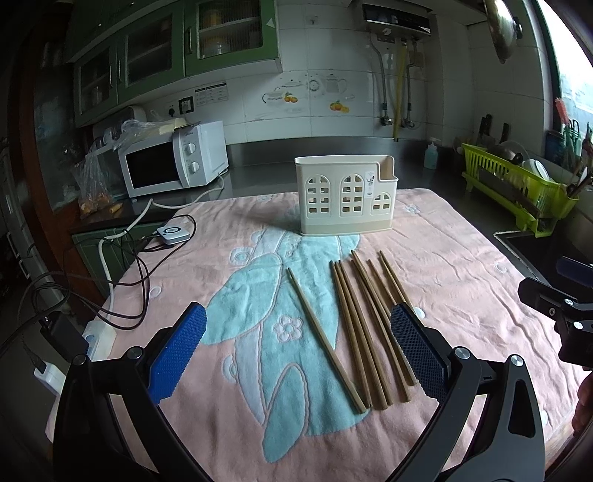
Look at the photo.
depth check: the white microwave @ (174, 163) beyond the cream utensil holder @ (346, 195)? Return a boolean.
true
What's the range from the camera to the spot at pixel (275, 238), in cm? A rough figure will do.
Depth: 45cm.
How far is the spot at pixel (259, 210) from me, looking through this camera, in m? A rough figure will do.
0.57m, roughly.
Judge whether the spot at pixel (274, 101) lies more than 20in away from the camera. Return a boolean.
true
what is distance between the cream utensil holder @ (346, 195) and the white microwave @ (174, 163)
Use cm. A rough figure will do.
Just about 72cm.
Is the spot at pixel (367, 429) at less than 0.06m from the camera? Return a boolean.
false
